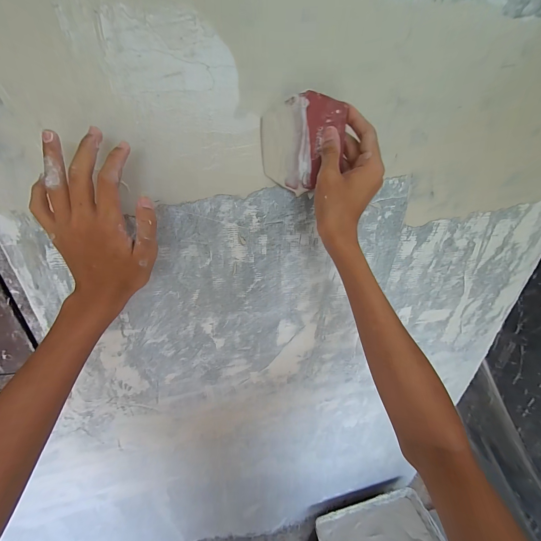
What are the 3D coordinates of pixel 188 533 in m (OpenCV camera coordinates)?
(-0.237, 0.757, 0.683)

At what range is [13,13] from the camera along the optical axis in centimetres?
19.7

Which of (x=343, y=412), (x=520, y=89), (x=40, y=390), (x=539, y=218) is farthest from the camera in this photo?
(x=343, y=412)

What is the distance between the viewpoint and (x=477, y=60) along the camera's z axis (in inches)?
11.66

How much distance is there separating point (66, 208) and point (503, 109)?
1.814 feet

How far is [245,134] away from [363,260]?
19.9cm

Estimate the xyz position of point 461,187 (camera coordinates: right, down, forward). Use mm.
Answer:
(299, -130, 370)

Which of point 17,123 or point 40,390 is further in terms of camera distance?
point 17,123

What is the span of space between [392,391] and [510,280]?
44.4 centimetres

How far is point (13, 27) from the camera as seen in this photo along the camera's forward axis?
200mm

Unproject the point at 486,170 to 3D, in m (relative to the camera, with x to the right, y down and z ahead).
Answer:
(0.335, -0.156, 0.367)

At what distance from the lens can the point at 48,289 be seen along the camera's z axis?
0.297 metres

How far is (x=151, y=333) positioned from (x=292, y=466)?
560mm

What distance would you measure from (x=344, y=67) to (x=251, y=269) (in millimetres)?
269

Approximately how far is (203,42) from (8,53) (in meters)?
0.167

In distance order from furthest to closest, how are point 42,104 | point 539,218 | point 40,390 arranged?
point 539,218 > point 42,104 > point 40,390

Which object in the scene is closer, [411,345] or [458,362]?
[411,345]

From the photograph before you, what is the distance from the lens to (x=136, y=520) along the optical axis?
592 mm

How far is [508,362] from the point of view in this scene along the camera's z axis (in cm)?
68.5

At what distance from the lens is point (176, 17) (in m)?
0.221

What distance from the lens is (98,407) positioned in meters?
0.398

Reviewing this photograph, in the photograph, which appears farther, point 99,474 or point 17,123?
point 99,474

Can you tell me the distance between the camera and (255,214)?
1.051 feet
